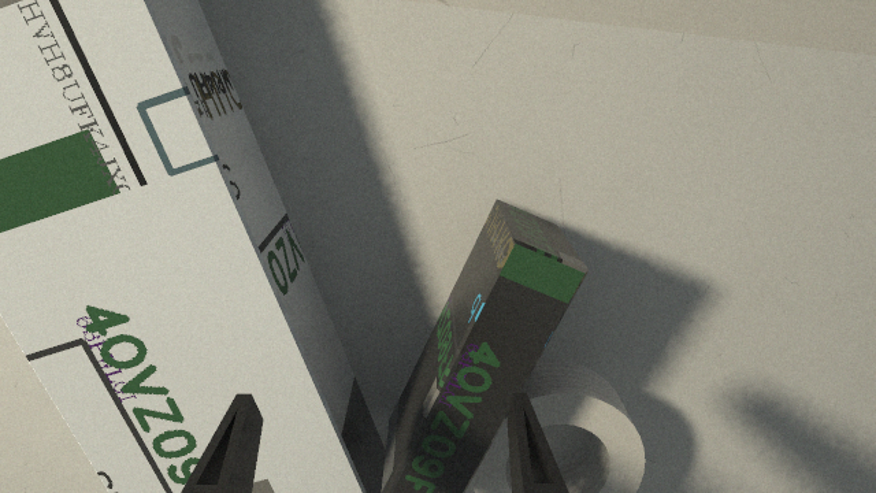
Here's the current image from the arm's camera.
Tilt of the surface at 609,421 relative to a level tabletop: 0°
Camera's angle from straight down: 19°
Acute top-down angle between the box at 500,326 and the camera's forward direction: 26°
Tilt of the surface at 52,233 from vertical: 90°
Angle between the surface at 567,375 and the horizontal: 90°
